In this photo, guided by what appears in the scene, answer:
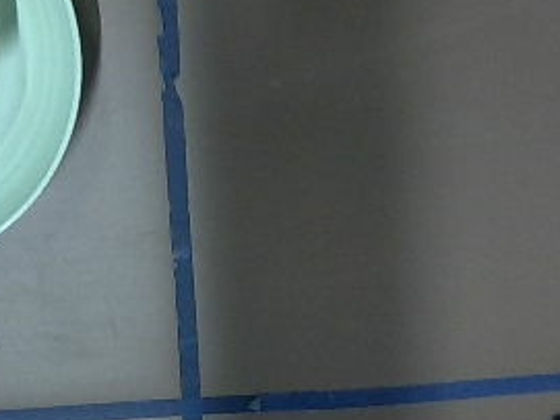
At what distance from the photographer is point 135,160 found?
0.47 meters

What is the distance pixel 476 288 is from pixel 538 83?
10.9 centimetres

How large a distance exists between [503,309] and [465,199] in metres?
0.06

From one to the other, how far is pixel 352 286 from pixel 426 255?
41mm

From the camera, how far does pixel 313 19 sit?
1.500ft

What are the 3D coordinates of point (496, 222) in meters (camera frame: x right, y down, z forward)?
(0.108, 0.005, 0.499)

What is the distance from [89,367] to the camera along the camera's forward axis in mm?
500

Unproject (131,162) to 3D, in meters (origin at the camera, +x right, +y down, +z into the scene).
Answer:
(-0.073, -0.023, 0.469)

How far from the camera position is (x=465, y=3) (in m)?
0.46

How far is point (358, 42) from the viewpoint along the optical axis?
1.519ft

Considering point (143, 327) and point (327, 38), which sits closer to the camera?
point (327, 38)

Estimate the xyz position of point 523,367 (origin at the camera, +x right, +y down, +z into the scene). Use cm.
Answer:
(12.5, 8.0, 52.6)

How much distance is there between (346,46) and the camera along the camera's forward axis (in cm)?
46.3

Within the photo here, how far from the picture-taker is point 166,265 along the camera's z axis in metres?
0.49

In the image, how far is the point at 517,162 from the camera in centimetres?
49.1

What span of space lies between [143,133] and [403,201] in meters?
0.14

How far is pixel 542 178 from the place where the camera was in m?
0.49

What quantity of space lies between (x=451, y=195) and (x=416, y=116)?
45 mm

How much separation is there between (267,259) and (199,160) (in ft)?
0.20

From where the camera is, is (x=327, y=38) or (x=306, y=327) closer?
(x=327, y=38)

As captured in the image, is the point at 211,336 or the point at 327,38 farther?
the point at 211,336
